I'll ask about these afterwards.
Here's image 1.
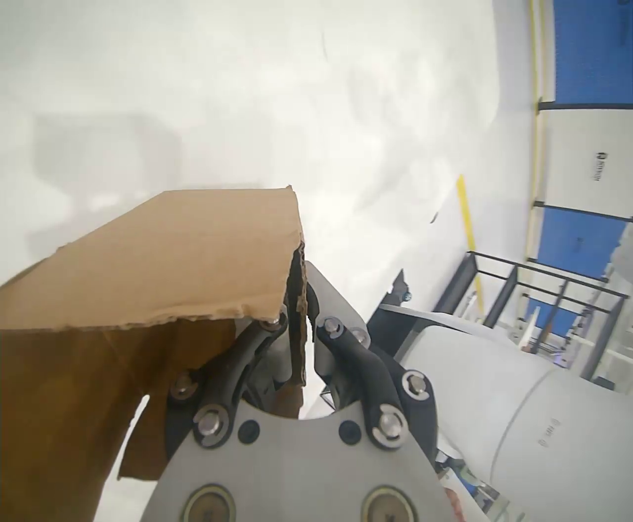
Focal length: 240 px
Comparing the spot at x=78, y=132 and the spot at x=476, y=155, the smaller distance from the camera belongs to the spot at x=78, y=132.
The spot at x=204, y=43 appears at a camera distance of 13.1 centimetres.
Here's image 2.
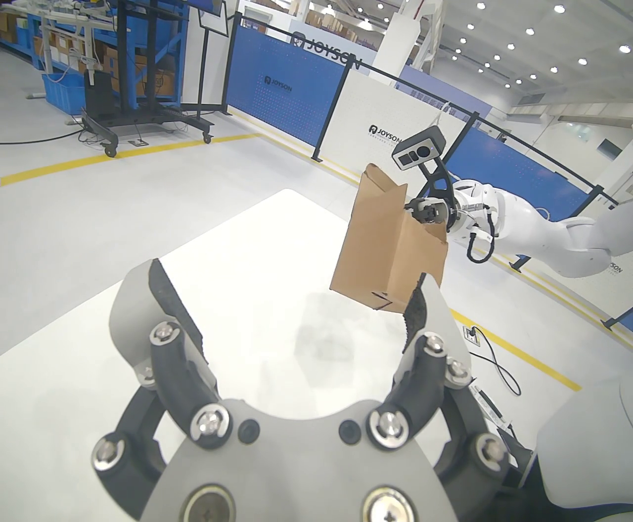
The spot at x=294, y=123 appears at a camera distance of 305.8 centimetres.
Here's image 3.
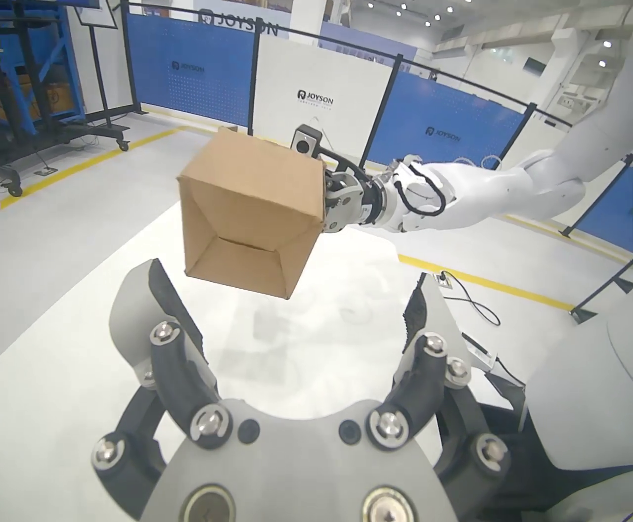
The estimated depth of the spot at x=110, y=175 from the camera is 172.6 centimetres.
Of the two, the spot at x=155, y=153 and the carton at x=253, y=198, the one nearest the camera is the carton at x=253, y=198.
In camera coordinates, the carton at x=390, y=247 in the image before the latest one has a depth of 21.3 centimetres.
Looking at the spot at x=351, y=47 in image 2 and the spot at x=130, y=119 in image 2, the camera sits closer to the spot at x=130, y=119 in image 2.
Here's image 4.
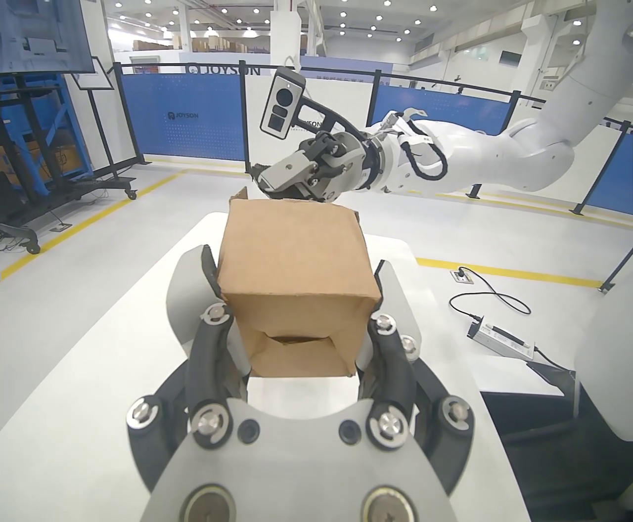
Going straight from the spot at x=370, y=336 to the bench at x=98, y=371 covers 38.3 centimetres.
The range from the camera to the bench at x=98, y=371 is 29.9 centimetres.
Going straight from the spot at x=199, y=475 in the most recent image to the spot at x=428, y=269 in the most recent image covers 184.9 centimetres.
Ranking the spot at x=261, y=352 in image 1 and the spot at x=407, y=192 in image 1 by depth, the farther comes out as the spot at x=407, y=192 in image 1.
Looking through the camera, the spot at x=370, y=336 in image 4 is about 8.9 centimetres away.
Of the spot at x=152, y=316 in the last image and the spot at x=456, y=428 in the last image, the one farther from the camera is the spot at x=152, y=316 in the last image.
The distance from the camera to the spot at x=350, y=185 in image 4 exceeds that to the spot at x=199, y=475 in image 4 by 22.8 centimetres.
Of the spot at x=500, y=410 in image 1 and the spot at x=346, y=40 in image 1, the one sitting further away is the spot at x=500, y=410 in image 1.
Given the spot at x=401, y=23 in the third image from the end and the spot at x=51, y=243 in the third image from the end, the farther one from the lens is the spot at x=401, y=23 in the third image from the end.
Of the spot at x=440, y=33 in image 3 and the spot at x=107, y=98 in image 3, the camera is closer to the spot at x=107, y=98 in image 3.
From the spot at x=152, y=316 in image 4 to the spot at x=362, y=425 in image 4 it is 41.9 centimetres.
